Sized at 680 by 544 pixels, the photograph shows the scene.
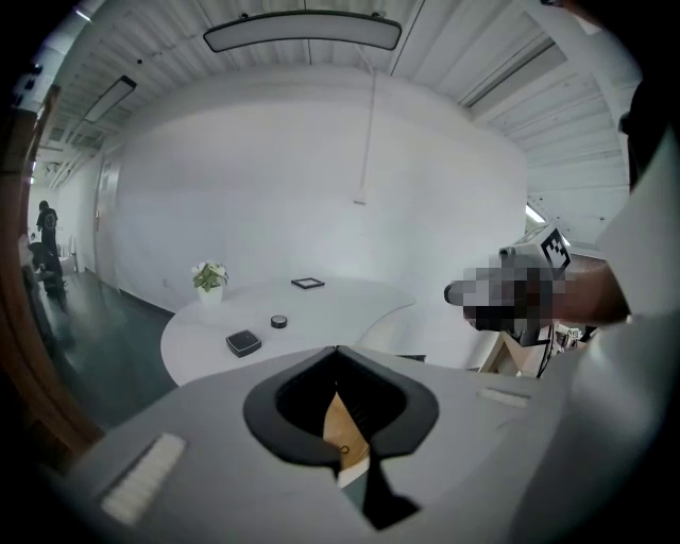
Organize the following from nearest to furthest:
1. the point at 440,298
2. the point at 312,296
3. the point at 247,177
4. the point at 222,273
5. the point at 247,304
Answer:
1. the point at 222,273
2. the point at 247,304
3. the point at 312,296
4. the point at 247,177
5. the point at 440,298

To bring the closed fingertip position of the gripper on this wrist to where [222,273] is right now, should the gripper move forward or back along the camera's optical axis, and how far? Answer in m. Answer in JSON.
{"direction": "forward", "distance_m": 0.344}

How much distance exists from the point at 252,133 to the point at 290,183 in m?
0.568

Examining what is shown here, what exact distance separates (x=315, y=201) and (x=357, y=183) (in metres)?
0.334

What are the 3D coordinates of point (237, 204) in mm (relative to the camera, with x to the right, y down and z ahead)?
(-763, -494, 1055)

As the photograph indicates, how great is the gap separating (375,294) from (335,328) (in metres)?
0.449

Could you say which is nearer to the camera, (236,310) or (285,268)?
(236,310)

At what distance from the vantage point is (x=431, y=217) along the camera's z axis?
1142 mm

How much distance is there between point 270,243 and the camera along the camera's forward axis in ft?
3.696

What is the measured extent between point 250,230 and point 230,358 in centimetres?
104.3

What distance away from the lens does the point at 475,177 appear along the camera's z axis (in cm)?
109.1

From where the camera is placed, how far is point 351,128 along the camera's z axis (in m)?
0.980

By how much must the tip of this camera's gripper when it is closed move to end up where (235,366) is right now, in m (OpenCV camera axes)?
(-0.219, 0.146, 0.157)

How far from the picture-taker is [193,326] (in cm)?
33.7

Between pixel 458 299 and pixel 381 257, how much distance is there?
1.040 m

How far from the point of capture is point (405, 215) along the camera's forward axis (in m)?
1.130

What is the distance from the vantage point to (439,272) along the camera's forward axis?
1.236 metres

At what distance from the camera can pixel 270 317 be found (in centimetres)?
48.3

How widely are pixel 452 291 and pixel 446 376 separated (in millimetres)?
156

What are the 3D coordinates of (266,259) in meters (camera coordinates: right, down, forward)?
(-0.541, -0.072, 1.148)

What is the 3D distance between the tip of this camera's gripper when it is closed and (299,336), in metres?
0.353

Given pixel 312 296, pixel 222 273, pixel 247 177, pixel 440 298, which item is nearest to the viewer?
pixel 222 273

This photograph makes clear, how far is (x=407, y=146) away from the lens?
102.3cm

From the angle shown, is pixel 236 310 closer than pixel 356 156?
Yes

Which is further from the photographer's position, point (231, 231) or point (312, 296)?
point (231, 231)

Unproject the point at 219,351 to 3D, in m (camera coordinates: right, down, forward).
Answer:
(-0.268, 0.186, 0.291)

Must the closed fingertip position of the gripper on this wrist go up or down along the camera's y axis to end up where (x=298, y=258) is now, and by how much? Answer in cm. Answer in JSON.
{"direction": "up", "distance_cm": 13.2}
